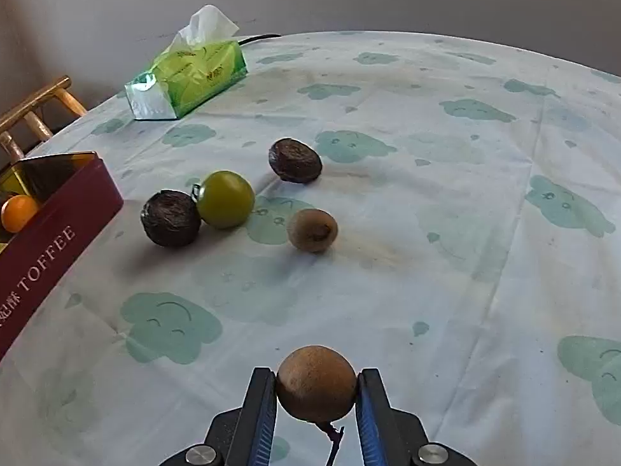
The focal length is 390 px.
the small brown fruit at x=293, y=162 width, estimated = 0.038 m.
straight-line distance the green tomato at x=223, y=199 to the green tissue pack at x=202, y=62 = 0.287 m.
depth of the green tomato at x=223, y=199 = 0.228 m.
